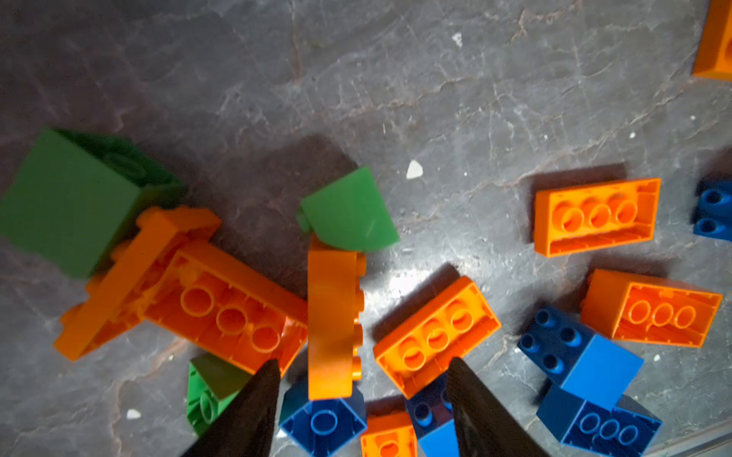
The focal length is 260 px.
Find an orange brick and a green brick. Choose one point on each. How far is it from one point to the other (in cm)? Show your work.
Orange brick: at (456, 321), depth ≈ 14.4 cm
Green brick: at (85, 184), depth ≈ 8.6 cm
Offset across the image ≈ 15.8 cm
Depth offset = 14.4 − 8.6 = 5.8 cm
Straight-line distance = √(offset across the image² + depth offset²) = √(15.8² + 5.8²) = 16.8 cm
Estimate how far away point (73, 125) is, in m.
0.11
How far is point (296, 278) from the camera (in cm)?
13.4
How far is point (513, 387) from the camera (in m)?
0.17
